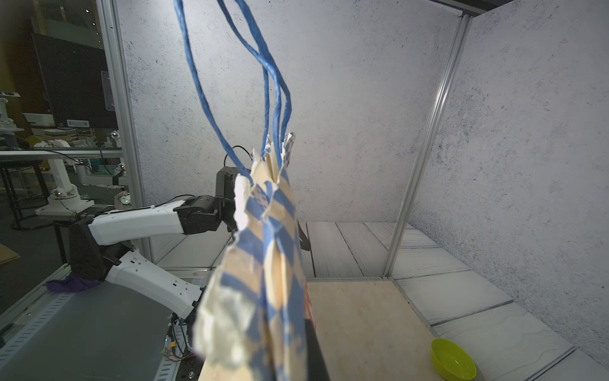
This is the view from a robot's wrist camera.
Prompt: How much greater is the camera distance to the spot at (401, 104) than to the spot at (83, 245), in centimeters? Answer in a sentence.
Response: The depth of the spot at (401, 104) exceeds that of the spot at (83, 245) by 30.2 centimeters.

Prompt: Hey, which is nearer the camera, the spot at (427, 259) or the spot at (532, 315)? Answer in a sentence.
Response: In this photo, of the spot at (427, 259) and the spot at (532, 315), the one closer to the camera is the spot at (532, 315).

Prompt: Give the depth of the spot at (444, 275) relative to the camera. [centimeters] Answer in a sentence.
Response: Judging by eye, the spot at (444, 275) is 71.9 centimeters from the camera.

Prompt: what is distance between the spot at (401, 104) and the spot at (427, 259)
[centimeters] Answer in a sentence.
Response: The 3D distance between the spot at (401, 104) and the spot at (427, 259) comes to 52.3 centimeters.

